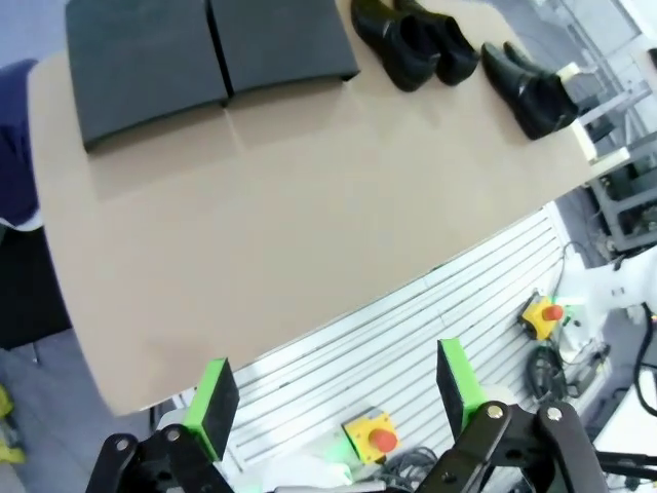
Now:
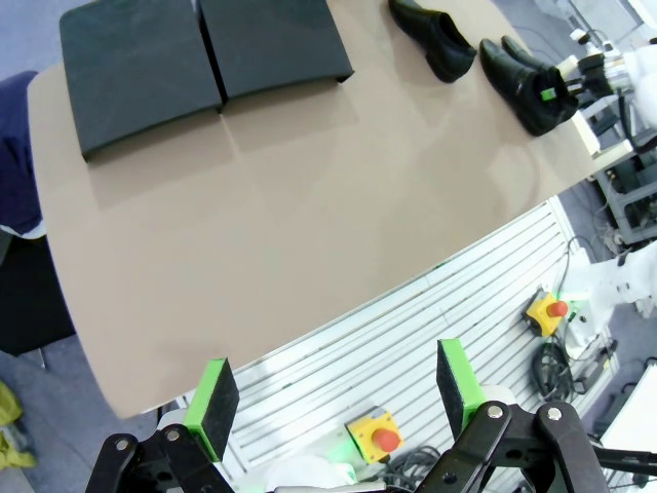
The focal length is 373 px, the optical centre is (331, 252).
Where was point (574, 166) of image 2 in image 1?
[571, 172]
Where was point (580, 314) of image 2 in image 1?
[575, 319]
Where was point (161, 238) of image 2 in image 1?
[162, 232]
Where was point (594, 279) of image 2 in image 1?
[590, 284]
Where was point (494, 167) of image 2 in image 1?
[494, 171]
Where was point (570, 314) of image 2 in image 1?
[564, 318]
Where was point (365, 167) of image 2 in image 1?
[368, 167]
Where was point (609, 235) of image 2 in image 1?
[601, 241]
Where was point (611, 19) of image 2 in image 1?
[609, 27]
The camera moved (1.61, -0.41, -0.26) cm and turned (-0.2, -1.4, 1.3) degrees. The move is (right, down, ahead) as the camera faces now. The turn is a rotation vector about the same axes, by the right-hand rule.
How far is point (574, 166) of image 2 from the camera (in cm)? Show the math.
In image 1: (571, 172)
Lens distortion: too large to triangulate
Depth ~ 79.0 cm
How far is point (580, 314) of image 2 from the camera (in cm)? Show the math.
In image 1: (575, 319)
Lens distortion: too large to triangulate
Depth ~ 78.7 cm
